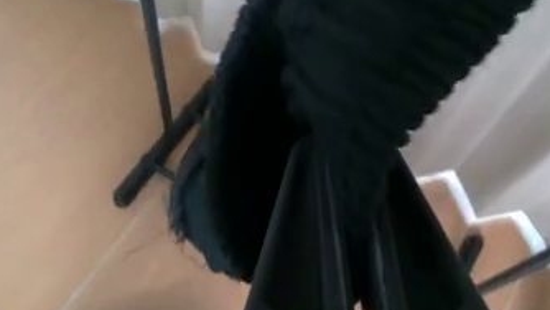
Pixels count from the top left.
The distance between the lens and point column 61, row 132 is 131 cm.
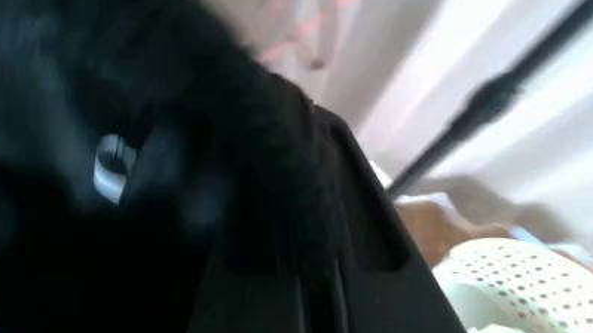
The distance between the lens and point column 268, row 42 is 90 cm.
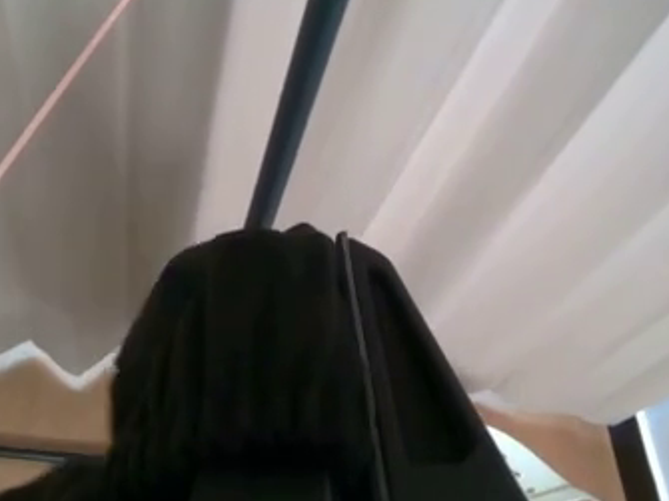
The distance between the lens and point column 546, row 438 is 147 cm.
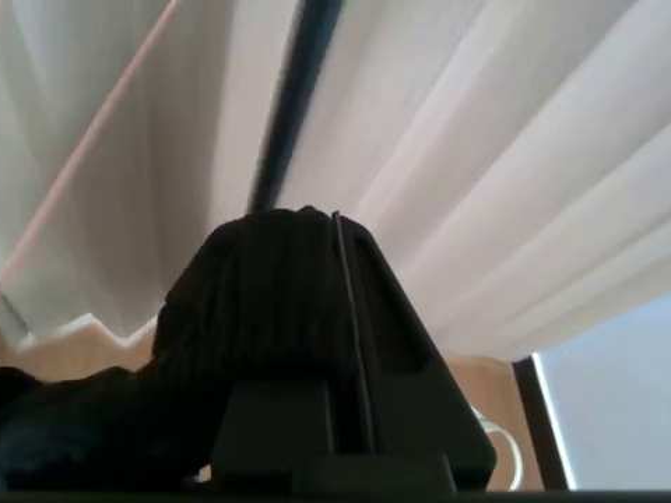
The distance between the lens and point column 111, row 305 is 100 cm.
